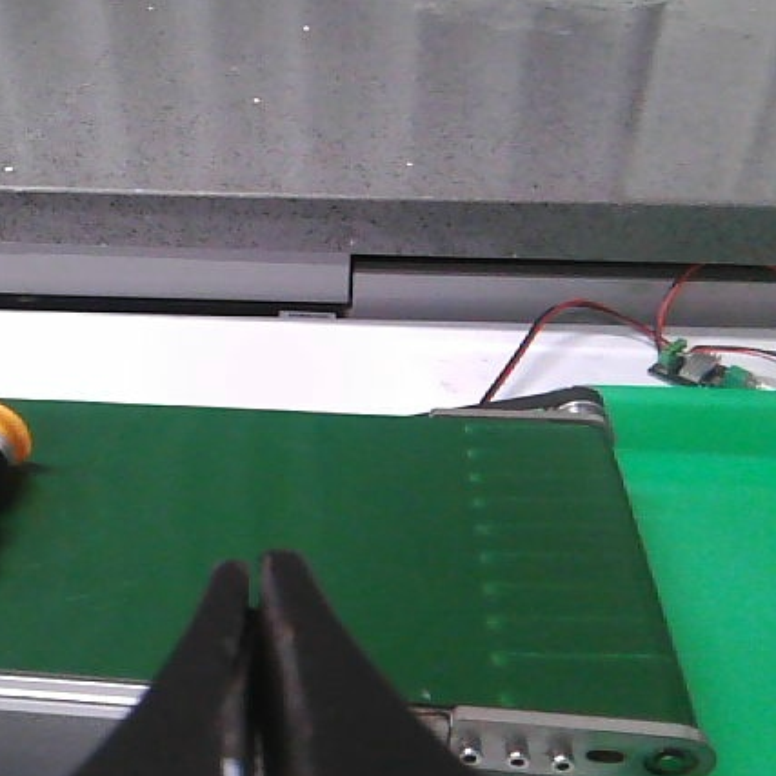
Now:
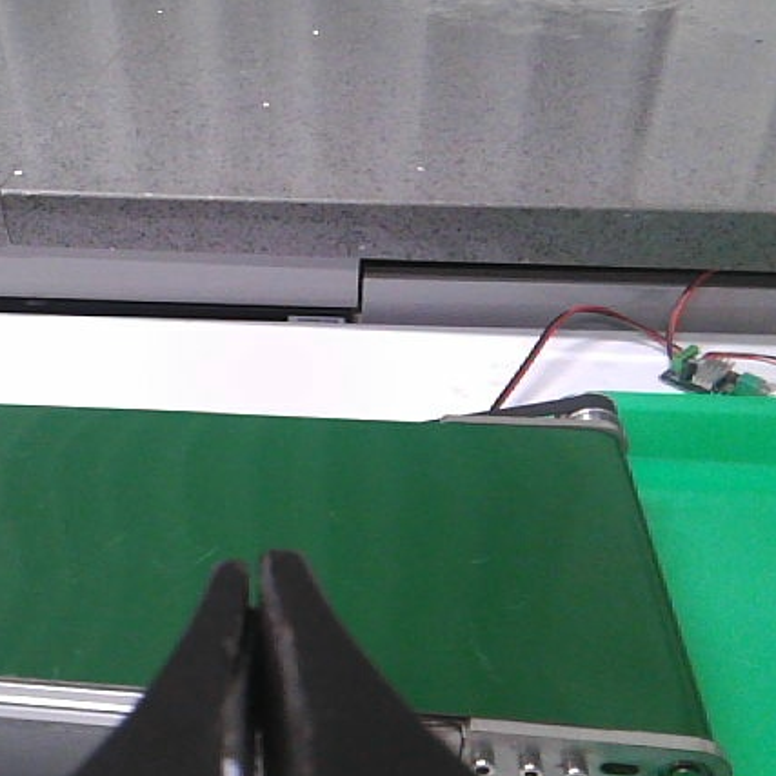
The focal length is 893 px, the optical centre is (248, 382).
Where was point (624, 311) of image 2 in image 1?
[612, 305]
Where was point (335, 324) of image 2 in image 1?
[326, 319]
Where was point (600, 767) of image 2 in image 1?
[585, 755]
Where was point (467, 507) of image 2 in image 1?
[456, 500]
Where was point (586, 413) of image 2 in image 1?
[573, 406]
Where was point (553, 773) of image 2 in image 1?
[539, 760]
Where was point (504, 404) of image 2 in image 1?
[493, 397]
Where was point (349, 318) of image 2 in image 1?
[340, 314]
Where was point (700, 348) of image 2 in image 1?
[688, 341]
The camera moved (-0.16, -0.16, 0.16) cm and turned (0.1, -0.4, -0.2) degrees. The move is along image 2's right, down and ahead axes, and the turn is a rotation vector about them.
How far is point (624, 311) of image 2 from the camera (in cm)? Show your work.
Match in image 1: (612, 305)
Lens distortion: small
Corrected for the turn = (612, 305) rotated by (-0.1, 0.4, 0.2) degrees = (620, 308)
Shift in x = 620 - 624 = -4 px, too small to triangulate
Estimated depth ≈ 57.9 cm
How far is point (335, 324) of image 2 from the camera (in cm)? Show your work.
Match in image 1: (326, 319)
Lens distortion: small
Corrected for the turn = (326, 319) rotated by (-0.1, 0.4, 0.2) degrees = (332, 321)
Shift in x = 332 - 335 = -3 px, too small to triangulate
Estimated depth ≈ 60.4 cm
